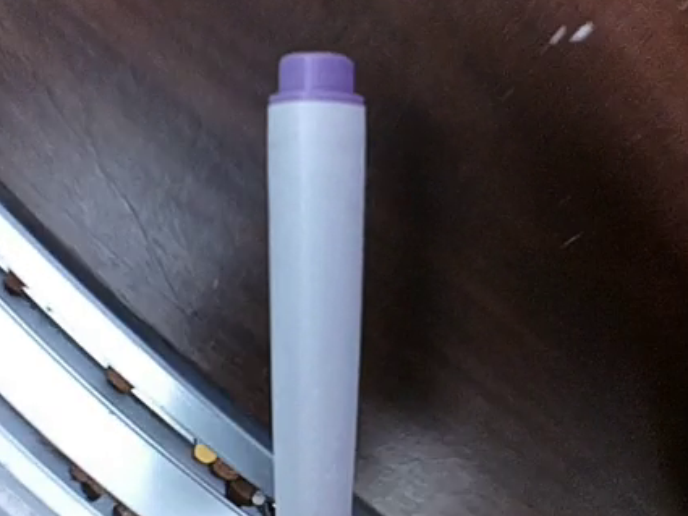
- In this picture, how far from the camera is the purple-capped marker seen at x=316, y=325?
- 2.8 inches
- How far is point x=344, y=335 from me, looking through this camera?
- 2.9 inches
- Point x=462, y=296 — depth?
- 5.0 inches
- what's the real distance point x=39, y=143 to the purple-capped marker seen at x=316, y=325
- 3.6 inches
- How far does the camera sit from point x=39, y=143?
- 4.6 inches
